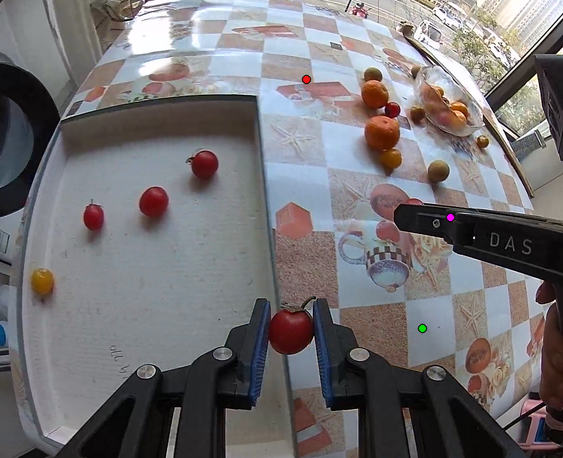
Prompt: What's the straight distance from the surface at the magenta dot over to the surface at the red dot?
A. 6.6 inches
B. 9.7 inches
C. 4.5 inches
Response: B

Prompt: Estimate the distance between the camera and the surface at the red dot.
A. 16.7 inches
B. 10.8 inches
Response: B

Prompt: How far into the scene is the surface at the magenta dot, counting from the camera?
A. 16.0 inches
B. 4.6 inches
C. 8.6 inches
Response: B

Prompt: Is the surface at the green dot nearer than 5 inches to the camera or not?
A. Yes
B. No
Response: B

